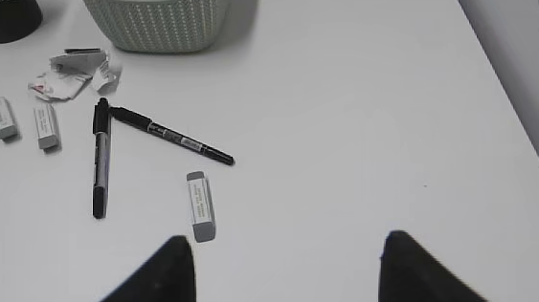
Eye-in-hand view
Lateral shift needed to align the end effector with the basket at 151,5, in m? Approximately 0.128 meters to the left.
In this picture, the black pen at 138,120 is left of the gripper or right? It's left for the black pen at 138,120.
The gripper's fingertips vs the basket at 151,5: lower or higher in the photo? The gripper's fingertips are lower in the photo.
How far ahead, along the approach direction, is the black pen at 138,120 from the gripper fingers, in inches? 13.3 inches ahead.
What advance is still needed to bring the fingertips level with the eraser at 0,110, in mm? Something like 350 millimeters.
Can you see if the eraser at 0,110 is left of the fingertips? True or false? true
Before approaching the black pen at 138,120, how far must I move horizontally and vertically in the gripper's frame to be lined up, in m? It's 0.140 meters to the left and 0.072 meters down.
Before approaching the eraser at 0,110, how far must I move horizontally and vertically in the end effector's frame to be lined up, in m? To center the eraser at 0,110 on the tool axis, the gripper moves 0.274 meters to the left and 0.064 meters down.
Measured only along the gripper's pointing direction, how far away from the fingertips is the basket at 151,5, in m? Still 0.393 meters.
